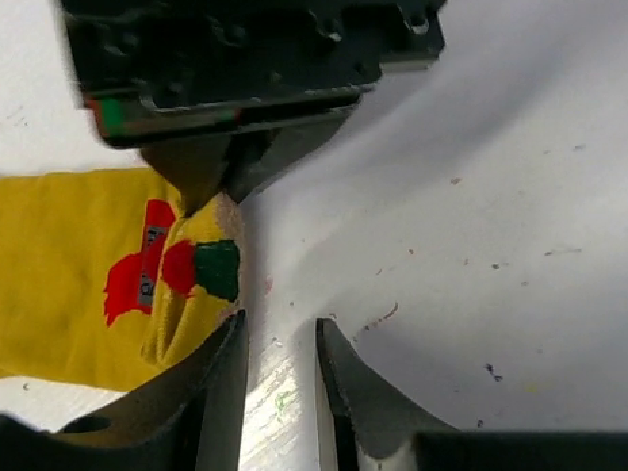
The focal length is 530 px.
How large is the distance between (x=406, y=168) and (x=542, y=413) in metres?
0.090

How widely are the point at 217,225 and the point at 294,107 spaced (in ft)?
0.187

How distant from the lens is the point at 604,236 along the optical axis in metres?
0.167

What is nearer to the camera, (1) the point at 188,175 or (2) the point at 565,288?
(1) the point at 188,175

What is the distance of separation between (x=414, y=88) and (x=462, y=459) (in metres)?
0.176

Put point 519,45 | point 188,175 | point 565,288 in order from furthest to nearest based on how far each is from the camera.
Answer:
point 519,45
point 565,288
point 188,175

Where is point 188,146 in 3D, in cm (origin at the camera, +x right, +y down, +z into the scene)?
(-2.8, -2.0, 11.9)

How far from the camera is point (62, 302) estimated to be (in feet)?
0.637

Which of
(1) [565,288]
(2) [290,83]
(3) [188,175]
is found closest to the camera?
(2) [290,83]

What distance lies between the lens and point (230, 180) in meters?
0.158

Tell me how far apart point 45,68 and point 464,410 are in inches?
8.84

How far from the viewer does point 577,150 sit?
0.175m

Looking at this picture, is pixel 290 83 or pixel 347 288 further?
pixel 347 288

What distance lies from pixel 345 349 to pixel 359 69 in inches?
2.40

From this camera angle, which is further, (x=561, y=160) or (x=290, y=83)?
(x=561, y=160)

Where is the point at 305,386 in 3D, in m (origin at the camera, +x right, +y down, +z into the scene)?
(-0.003, 0.051, 0.176)

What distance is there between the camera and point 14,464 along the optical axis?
0.037m

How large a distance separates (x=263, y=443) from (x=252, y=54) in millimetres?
126

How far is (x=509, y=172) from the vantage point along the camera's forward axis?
0.585 feet

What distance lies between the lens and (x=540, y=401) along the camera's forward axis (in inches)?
6.26

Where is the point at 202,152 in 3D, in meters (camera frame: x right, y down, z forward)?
(-0.026, -0.019, 0.125)

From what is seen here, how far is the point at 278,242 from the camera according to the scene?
0.192 m

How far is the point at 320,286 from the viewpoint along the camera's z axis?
184 millimetres
